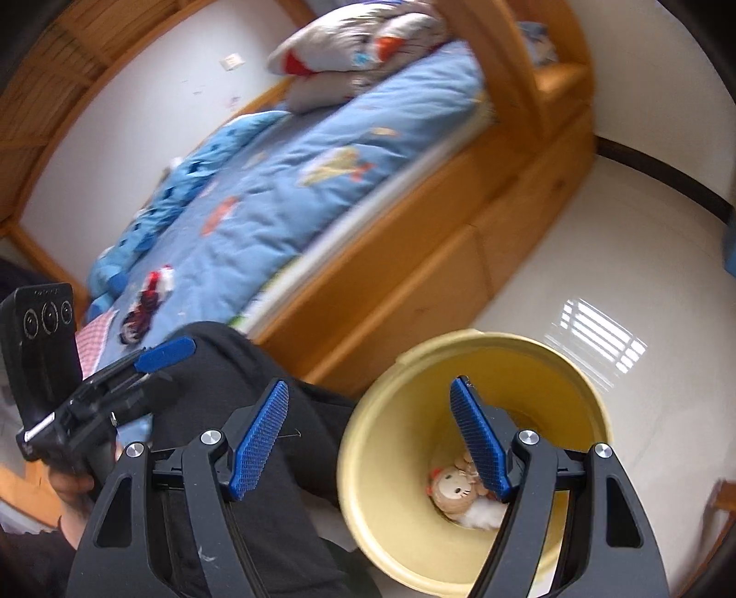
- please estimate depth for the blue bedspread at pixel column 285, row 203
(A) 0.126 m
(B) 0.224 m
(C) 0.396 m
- (C) 0.396 m
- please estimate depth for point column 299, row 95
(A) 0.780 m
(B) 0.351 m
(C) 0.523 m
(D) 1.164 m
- (A) 0.780 m
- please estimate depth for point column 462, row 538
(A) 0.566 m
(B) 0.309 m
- (B) 0.309 m
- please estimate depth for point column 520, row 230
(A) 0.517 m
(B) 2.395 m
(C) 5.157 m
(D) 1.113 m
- (A) 0.517 m
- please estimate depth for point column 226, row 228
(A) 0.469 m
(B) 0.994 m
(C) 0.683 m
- (A) 0.469 m
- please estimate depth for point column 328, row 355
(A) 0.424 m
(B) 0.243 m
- (A) 0.424 m
